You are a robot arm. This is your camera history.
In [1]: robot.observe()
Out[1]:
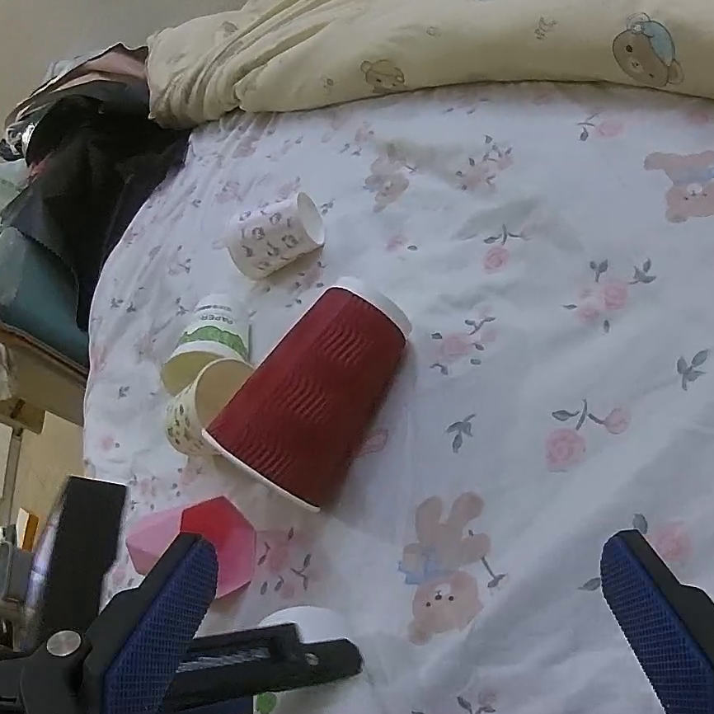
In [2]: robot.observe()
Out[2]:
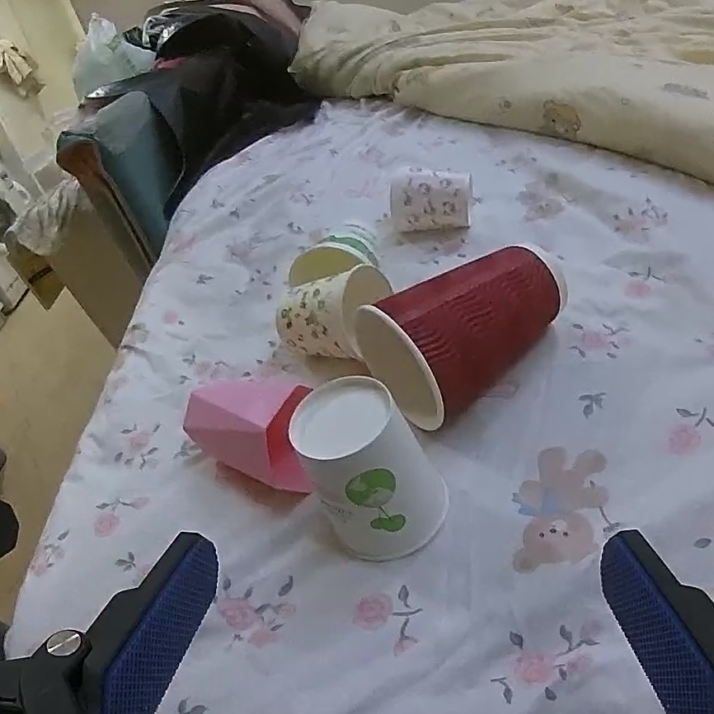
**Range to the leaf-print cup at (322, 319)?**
34.3 centimeters

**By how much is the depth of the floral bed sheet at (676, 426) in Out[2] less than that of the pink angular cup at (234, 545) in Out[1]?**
5.2 centimeters

